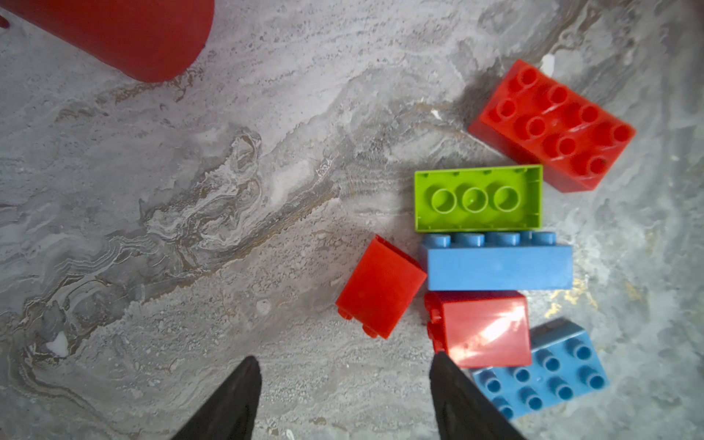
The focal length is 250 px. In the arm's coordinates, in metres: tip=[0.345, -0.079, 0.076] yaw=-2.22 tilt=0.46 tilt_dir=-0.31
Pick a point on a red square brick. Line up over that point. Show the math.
Red square brick: at (380, 285)
Spot straight below the gripper: (354, 326)
Error right in the picture ~ 0.014 m
Error up in the picture ~ 0.022 m
Picture right, in the arm's axes = (cos(yaw), sin(yaw)) = (cos(-2.22), sin(-2.22)) = (-0.605, -0.797)
Picture up, in the arm's axes = (-sin(yaw), cos(yaw)) = (0.797, -0.605)
Move = error right * picture right + error up * picture up = 0.014 * (-0.605, -0.797) + 0.022 * (0.797, -0.605) = (0.009, -0.024) m
New position = tip + move = (0.345, -0.079) + (0.009, -0.024) = (0.354, -0.103) m
Distance to move = sqrt(0.009**2 + (-0.024)**2) = 0.026 m
Already lined up (within 0.02 m)? 0.026 >= 0.02, so no
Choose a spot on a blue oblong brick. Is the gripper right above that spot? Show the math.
Blue oblong brick: at (499, 265)
Spot straight below the gripper: (354, 326)
Error right in the picture ~ 0.070 m
Error up in the picture ~ 0.033 m
Picture right, in the arm's axes = (cos(yaw), sin(yaw)) = (cos(-2.22), sin(-2.22)) = (-0.605, -0.797)
Picture up, in the arm's axes = (-sin(yaw), cos(yaw)) = (0.797, -0.605)
Move = error right * picture right + error up * picture up = 0.070 * (-0.605, -0.797) + 0.033 * (0.797, -0.605) = (-0.016, -0.076) m
New position = tip + move = (0.345, -0.079) + (-0.016, -0.076) = (0.329, -0.155) m
Distance to move = sqrt((-0.016)**2 + (-0.076)**2) = 0.078 m
Lined up (within 0.02 m)? 0.078 >= 0.02, so no
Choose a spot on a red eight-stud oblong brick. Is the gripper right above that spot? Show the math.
Red eight-stud oblong brick: at (552, 125)
Spot straight below the gripper: (354, 326)
Error right in the picture ~ 0.098 m
Error up in the picture ~ 0.096 m
Picture right, in the arm's axes = (cos(yaw), sin(yaw)) = (cos(-2.22), sin(-2.22)) = (-0.605, -0.797)
Picture up, in the arm's axes = (-sin(yaw), cos(yaw)) = (0.797, -0.605)
Move = error right * picture right + error up * picture up = 0.098 * (-0.605, -0.797) + 0.096 * (0.797, -0.605) = (0.017, -0.136) m
New position = tip + move = (0.345, -0.079) + (0.017, -0.136) = (0.362, -0.215) m
Distance to move = sqrt(0.017**2 + (-0.136)**2) = 0.137 m
Lined up (within 0.02 m)? 0.137 >= 0.02, so no
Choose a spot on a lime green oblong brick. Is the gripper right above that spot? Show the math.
Lime green oblong brick: at (477, 198)
Spot straight below the gripper: (354, 326)
Error right in the picture ~ 0.067 m
Error up in the picture ~ 0.064 m
Picture right, in the arm's axes = (cos(yaw), sin(yaw)) = (cos(-2.22), sin(-2.22)) = (-0.605, -0.797)
Picture up, in the arm's axes = (-sin(yaw), cos(yaw)) = (0.797, -0.605)
Move = error right * picture right + error up * picture up = 0.067 * (-0.605, -0.797) + 0.064 * (0.797, -0.605) = (0.010, -0.092) m
New position = tip + move = (0.345, -0.079) + (0.010, -0.092) = (0.355, -0.171) m
Distance to move = sqrt(0.010**2 + (-0.092)**2) = 0.093 m
Lined up (within 0.02 m)? 0.093 >= 0.02, so no
